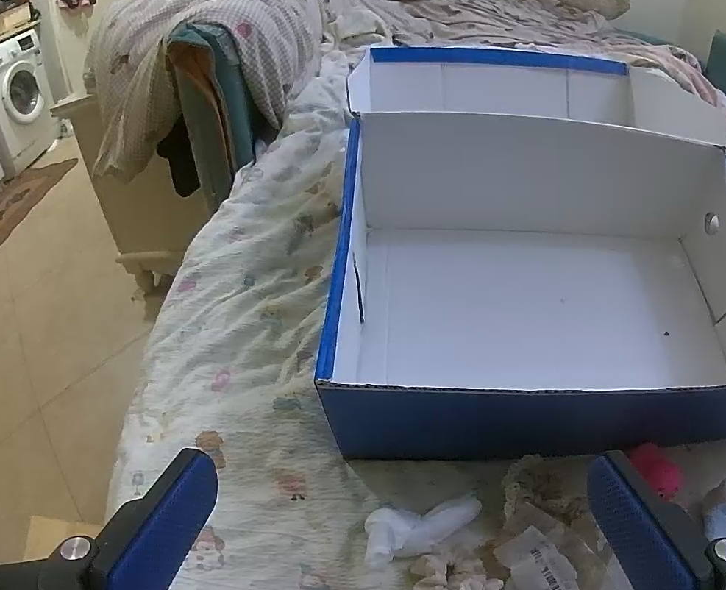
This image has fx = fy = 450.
**Can you measure the surface at (545,98) to the surface at (181,254)? Reply in plain English.**
roughly 85.0 cm

**whether the surface at (181,254) is farther from the viewer than the surface at (390,513)
Yes or no?**
yes

**From the camera, how far is the surface at (545,98)? Reply in plain English.**
I'd estimate 50.6 cm.

**Find the distance between the surface at (655,294) and the camera. Reply in plain English.**
35.2 cm from the camera.

